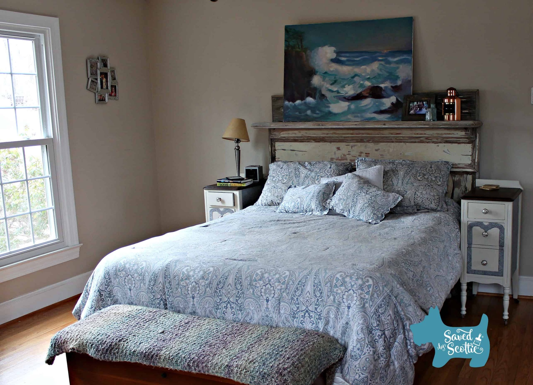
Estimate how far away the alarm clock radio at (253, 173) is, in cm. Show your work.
Endpoints: (244, 173), (263, 173)
Physical size ≈ 16.8 cm
Apparent size = 263 - 244 = 19 px
Focal length ≈ 510 px
Depth = focal length · physical size / apparent size = 510 · 16.8 / 19 = 450.9 cm
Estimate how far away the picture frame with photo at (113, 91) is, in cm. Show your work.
Endpoints: (113, 81), (113, 100)
Physical size ≈ 17.0 cm
Apparent size = 100 - 81 = 19 px
Depth = focal length · physical size / apparent size = 510 · 17.0 / 19 = 456.3 cm
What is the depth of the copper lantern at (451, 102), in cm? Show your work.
Endpoints: (451, 87), (451, 121)
Physical size ≈ 25.2 cm
Apparent size = 121 - 87 = 34 px
Depth = focal length · physical size / apparent size = 510 · 25.2 / 34 = 378.0 cm
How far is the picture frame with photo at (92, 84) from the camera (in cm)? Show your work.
Endpoints: (92, 77), (92, 92)
Physical size ≈ 12.3 cm
Apparent size = 92 - 77 = 15 px
Depth = focal length · physical size / apparent size = 510 · 12.3 / 15 = 418.2 cm
